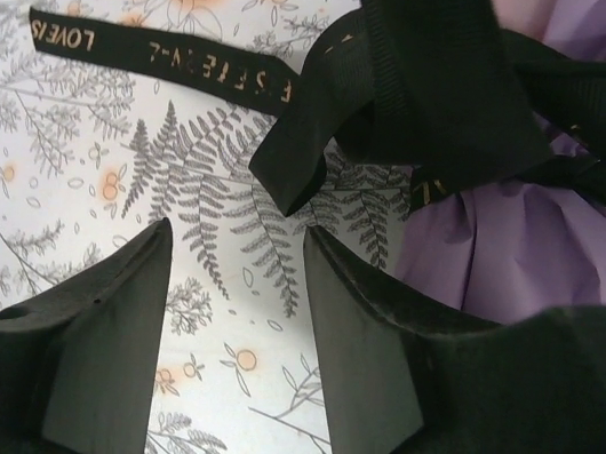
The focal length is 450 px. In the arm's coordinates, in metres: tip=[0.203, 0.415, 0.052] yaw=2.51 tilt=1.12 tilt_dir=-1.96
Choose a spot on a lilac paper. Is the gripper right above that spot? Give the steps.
Lilac paper: pixel (505, 251)
Going straight down, the gripper lands at: (282, 241)
Error right in the image: about 0.077 m
Error up in the image: about -0.007 m
Image right, in the arm's axes = (cos(yaw), sin(yaw)) = (cos(2.51), sin(2.51)) = (-0.807, 0.590)
Image up, in the arm's axes = (-sin(yaw), cos(yaw)) = (-0.590, -0.807)
Move = error right * image right + error up * image up = 0.077 * (-0.807, 0.590) + (-0.007) * (-0.590, -0.807) = (-0.058, 0.051) m
New position = tip + move = (0.203, 0.415) + (-0.058, 0.051) = (0.145, 0.466) m
Length of the move = sqrt((-0.058)^2 + 0.051^2) = 0.077 m
Lined up (within 0.02 m)? 0.077 >= 0.02, so no
